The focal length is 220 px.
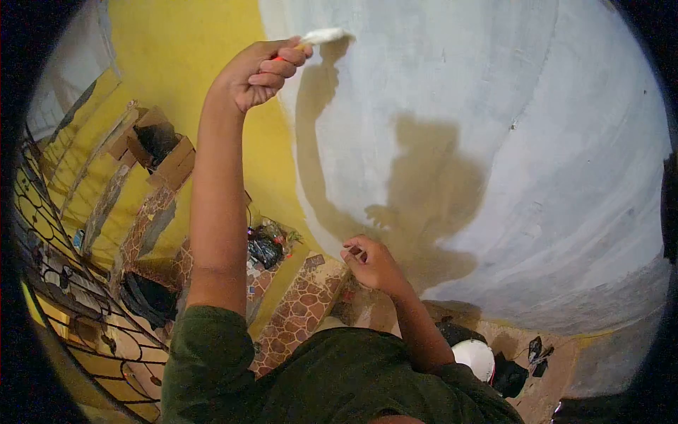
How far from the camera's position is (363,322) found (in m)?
1.391

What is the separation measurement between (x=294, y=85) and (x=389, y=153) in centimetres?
27.1

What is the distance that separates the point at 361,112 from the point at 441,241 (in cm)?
51.3

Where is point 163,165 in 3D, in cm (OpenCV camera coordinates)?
(-112.9, -26.3, 95.5)

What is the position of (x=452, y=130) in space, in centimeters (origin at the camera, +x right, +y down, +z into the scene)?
(19.7, -14.6, 35.1)

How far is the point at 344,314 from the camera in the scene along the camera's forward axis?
1363 millimetres

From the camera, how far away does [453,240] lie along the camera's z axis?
0.661m

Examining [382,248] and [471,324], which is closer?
[382,248]

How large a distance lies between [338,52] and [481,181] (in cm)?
39.0

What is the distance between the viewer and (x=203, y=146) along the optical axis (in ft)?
0.711

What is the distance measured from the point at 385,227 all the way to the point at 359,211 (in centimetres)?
11.2

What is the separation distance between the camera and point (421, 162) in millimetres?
457

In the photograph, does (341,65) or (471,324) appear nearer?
(341,65)

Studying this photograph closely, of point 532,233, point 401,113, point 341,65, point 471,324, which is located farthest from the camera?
point 471,324

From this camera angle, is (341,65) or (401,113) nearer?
(341,65)

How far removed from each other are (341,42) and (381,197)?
1.453 feet

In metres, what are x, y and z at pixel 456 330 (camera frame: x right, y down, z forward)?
(0.591, 0.664, 0.930)

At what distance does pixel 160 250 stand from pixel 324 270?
107.6 centimetres

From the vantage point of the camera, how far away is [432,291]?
1124 millimetres

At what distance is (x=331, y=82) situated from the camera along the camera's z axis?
1.245ft

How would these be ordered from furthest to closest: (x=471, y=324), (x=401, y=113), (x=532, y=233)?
(x=471, y=324) → (x=532, y=233) → (x=401, y=113)

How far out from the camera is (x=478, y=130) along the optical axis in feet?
1.052

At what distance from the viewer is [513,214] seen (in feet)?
1.385
